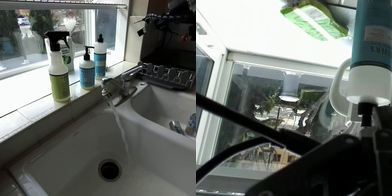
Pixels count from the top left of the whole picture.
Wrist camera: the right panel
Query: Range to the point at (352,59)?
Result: 13.2 inches
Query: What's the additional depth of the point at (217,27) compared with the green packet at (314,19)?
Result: 5.6 inches
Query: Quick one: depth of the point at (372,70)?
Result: 12.3 inches
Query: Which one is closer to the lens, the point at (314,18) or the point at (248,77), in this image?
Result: the point at (314,18)
